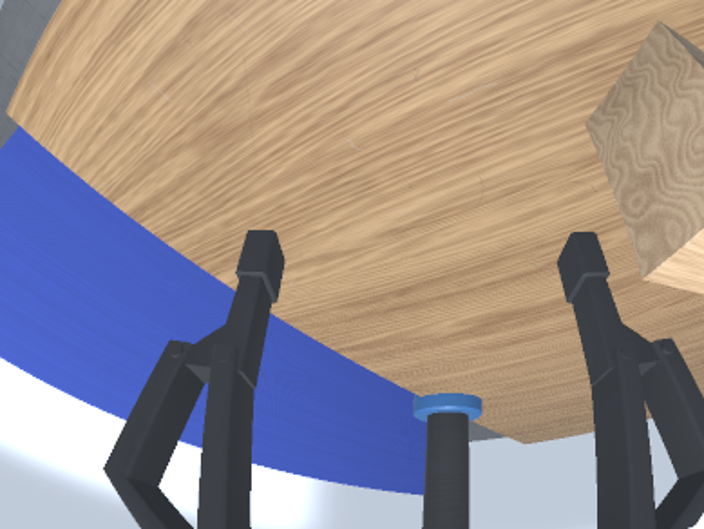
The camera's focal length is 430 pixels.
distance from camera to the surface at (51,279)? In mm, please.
344 mm

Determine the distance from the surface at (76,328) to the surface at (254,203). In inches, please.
10.4 in

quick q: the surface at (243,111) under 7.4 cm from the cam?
nope

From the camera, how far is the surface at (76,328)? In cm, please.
35.6 cm

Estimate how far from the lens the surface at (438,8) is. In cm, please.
13.2 cm

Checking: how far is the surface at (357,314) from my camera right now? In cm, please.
33.9 cm

